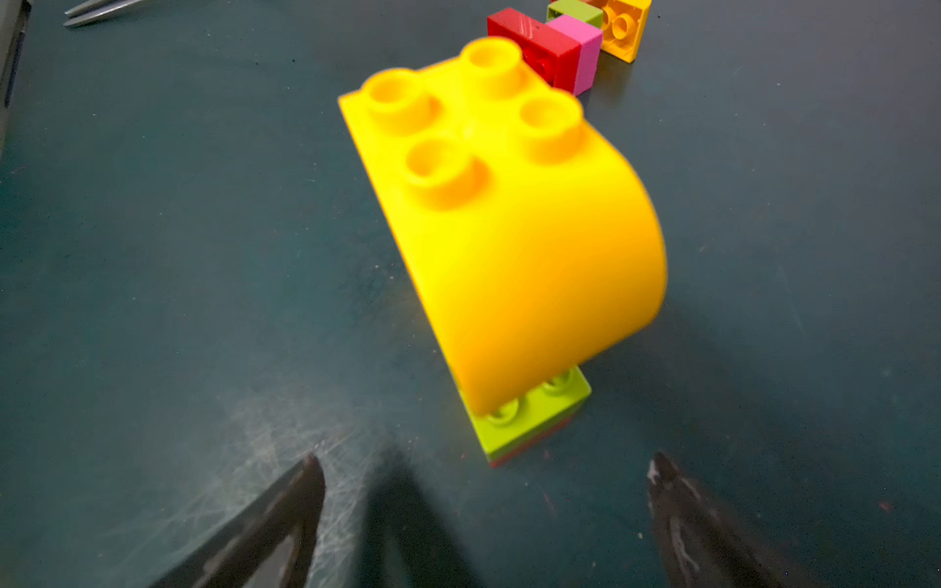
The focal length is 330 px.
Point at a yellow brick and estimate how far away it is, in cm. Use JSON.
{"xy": [521, 215], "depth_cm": 5.4}
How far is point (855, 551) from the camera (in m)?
0.102
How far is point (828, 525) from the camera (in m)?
0.105
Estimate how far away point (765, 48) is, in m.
0.250
